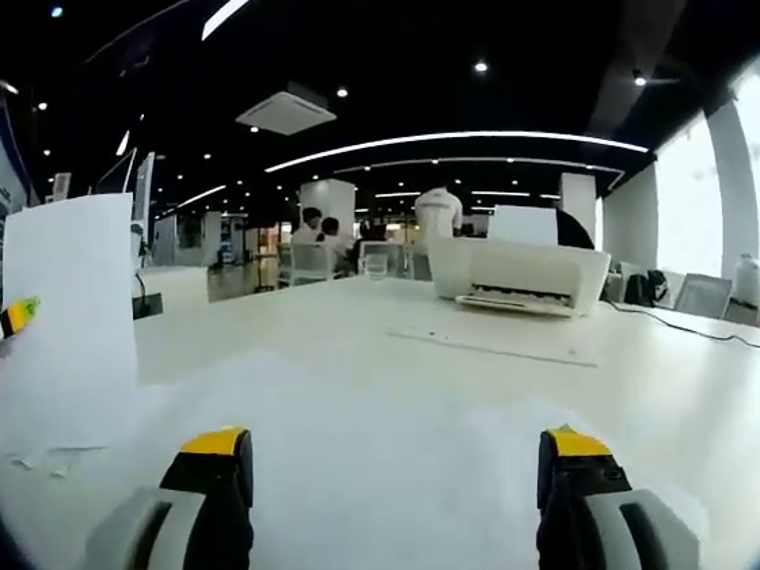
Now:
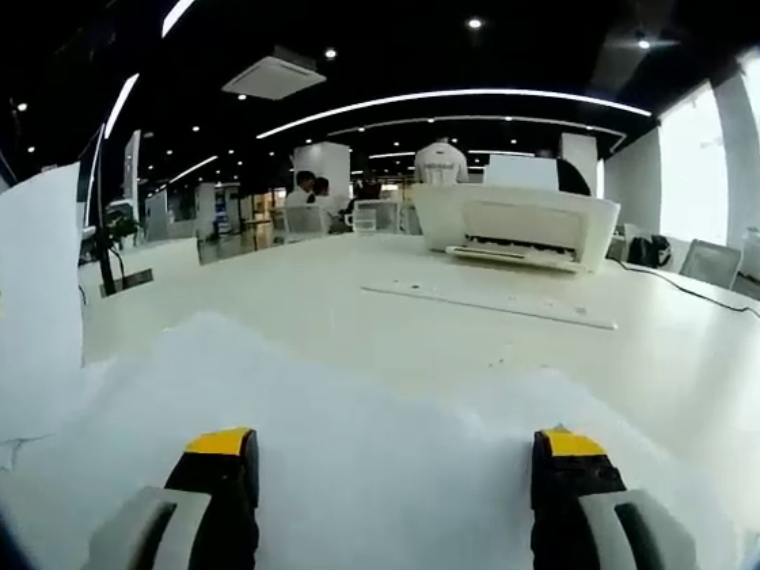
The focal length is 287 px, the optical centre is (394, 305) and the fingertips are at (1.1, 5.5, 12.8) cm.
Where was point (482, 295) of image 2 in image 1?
[487, 340]
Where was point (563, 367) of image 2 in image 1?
[561, 402]
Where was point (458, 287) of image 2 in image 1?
[465, 332]
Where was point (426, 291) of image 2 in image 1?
[437, 336]
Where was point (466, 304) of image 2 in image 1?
[472, 348]
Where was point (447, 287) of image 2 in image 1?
[455, 332]
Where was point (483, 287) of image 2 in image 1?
[488, 332]
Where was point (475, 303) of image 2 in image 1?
[481, 347]
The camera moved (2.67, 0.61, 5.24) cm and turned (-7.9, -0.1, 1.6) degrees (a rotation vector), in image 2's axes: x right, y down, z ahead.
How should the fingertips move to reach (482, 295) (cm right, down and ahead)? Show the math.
Same point in image 1: (487, 340)
Lens distortion: small
Corrected for the turn = (487, 340) rotated by (7.9, 0.1, -1.6) degrees = (487, 298)
Shift in x = 487 - 482 = 5 px, too small to triangulate
Depth ≈ 32.8 cm
Right of the camera ≈ 10.4 cm
Down from the camera ≈ -1.2 cm
Offset = (right, down, depth) - fingertips = (10.4, -1.2, 32.8) - (1.1, 5.5, 12.8) = (9.3, -6.7, 20.0) cm
If I closed now, would that point be between the fingertips? no
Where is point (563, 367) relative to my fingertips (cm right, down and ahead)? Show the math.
Same point in image 1: (561, 402)
Lens distortion: too large to triangulate
Depth ≈ 17.5 cm
Right of the camera ≈ 12.1 cm
Down from the camera ≈ 4.4 cm
Offset = (right, down, depth) - fingertips = (12.1, 4.4, 17.5) - (1.1, 5.5, 12.8) = (11.0, -1.1, 4.7) cm
If I closed now, would that point be between the fingertips? no
